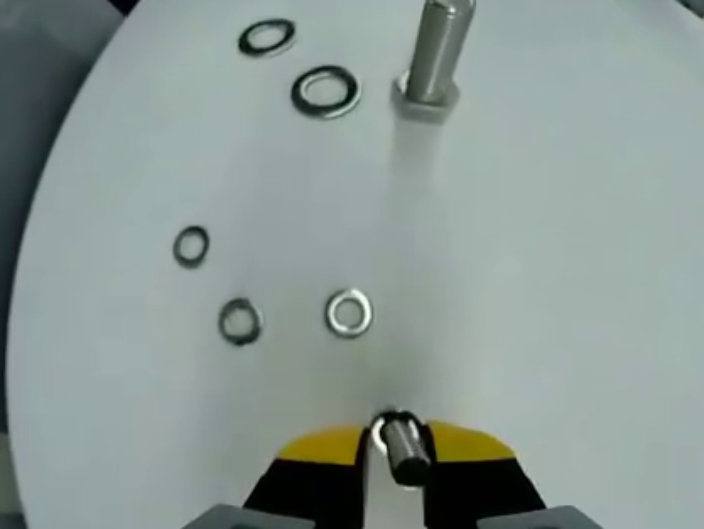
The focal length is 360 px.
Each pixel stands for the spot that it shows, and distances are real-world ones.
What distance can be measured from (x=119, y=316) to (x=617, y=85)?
13.02 inches

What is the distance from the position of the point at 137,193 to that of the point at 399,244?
132mm

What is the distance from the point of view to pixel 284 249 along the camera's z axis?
148 millimetres

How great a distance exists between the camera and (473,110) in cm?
16.6

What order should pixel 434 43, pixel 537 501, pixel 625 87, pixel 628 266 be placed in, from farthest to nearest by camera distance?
pixel 625 87 > pixel 628 266 > pixel 434 43 > pixel 537 501

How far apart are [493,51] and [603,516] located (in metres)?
0.27

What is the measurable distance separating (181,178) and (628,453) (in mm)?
262

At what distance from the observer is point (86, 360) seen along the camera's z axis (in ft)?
0.45

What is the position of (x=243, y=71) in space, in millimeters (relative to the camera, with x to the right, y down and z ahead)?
(-62, -107, 174)

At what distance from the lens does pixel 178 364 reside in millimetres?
136

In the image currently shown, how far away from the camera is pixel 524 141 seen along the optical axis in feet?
0.53

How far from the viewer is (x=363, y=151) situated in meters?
0.16

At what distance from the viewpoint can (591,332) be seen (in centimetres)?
13.7

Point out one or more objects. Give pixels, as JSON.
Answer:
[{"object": "small bolt", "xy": [406, 448]}]

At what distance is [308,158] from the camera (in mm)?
158

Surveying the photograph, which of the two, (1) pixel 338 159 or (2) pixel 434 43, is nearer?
(2) pixel 434 43

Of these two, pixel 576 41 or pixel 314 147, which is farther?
pixel 576 41

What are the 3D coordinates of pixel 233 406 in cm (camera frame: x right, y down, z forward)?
(-4.9, 5.7, 13.2)
